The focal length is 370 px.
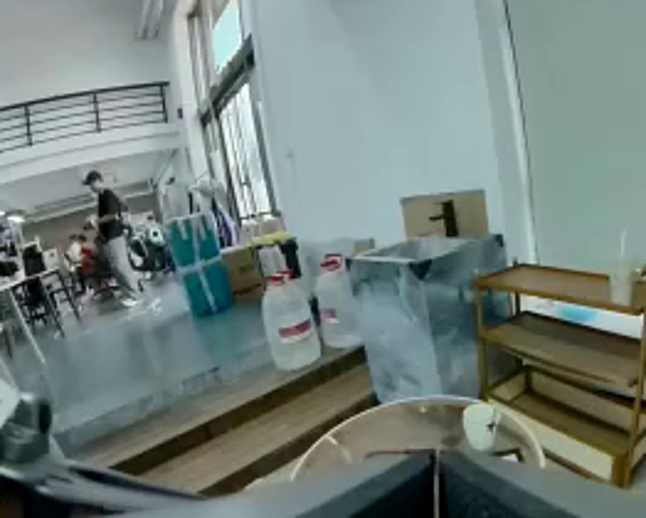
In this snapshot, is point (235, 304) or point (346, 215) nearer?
point (346, 215)

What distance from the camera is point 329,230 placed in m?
3.075

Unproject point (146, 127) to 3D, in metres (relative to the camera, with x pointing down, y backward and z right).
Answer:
(-2.248, -6.500, -3.143)

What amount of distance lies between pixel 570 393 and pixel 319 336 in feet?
4.641

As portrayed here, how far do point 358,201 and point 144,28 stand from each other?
6.094 meters

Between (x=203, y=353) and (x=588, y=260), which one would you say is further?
(x=203, y=353)

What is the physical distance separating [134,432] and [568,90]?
2.600 meters

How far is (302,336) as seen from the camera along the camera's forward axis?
6.779 feet

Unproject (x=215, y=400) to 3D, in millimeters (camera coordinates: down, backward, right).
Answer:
(735, -1976, -593)

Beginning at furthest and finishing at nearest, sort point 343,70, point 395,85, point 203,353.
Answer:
point 203,353, point 343,70, point 395,85

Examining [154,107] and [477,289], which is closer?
[477,289]

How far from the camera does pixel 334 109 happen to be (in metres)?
2.578

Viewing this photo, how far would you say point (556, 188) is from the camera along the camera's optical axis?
1.419 meters

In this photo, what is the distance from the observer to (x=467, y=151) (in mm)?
1602

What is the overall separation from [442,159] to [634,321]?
119.8cm

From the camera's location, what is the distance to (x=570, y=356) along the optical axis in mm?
1013

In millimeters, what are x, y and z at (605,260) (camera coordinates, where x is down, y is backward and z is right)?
(-6, -1267, 1178)

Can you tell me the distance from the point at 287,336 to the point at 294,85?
2.055 meters

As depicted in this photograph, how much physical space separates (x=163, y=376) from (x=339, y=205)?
1.666m

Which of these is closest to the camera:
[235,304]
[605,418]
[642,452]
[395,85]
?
[642,452]

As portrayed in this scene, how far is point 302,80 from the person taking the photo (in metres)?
2.881

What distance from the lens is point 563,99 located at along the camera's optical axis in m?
1.286

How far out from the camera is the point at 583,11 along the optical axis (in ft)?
3.592
